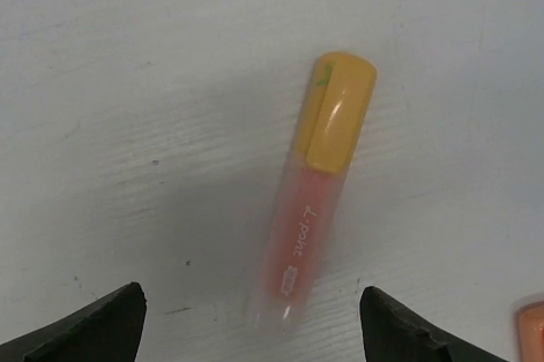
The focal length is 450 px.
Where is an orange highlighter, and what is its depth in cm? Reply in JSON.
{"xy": [343, 80], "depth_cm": 17.0}
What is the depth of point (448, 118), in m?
0.190
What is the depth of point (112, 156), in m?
0.187
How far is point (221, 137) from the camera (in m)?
0.188
